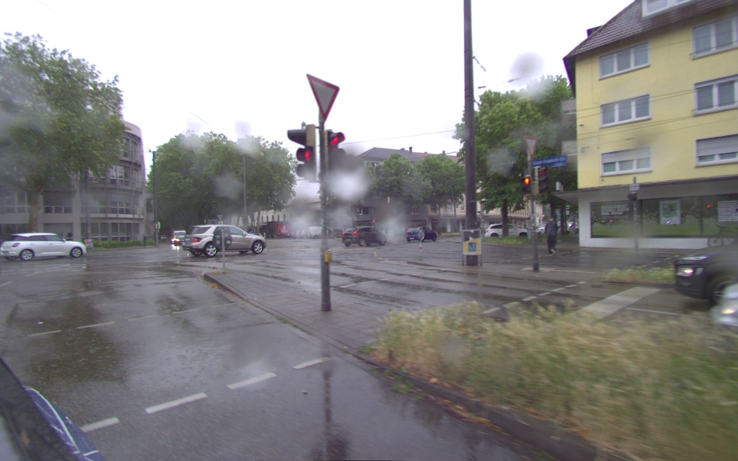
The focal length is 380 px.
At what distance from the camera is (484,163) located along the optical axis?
35.1m

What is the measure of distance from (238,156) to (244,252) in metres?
47.5

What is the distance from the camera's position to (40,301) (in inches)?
335

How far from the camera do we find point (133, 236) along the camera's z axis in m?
56.9

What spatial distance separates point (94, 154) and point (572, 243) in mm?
41643

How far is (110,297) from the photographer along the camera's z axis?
8.77 m

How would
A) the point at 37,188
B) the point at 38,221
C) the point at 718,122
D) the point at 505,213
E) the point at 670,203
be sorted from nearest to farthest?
the point at 718,122, the point at 670,203, the point at 505,213, the point at 37,188, the point at 38,221

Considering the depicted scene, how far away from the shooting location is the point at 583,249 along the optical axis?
23.1 meters

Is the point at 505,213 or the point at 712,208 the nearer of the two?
the point at 712,208

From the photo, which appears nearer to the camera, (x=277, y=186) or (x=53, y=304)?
(x=53, y=304)

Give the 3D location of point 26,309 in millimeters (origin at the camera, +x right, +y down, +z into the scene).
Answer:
(-6741, 1555, 7671)

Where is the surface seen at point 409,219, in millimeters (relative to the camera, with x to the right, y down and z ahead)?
(9198, -1880, 76971)

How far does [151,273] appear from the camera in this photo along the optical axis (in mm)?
13057

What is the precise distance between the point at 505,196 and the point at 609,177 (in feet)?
35.6

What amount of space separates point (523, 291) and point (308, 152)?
5.49 m

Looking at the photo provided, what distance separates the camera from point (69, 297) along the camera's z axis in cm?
888

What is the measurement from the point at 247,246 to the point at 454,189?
172ft

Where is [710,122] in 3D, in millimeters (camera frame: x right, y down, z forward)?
(16940, -5069, 18738)

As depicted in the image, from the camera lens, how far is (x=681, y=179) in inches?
770

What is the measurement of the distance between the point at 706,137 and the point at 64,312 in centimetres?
2604

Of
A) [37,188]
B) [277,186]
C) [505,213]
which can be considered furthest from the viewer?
[277,186]

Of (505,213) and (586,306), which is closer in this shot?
(586,306)

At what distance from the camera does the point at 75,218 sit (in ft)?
165
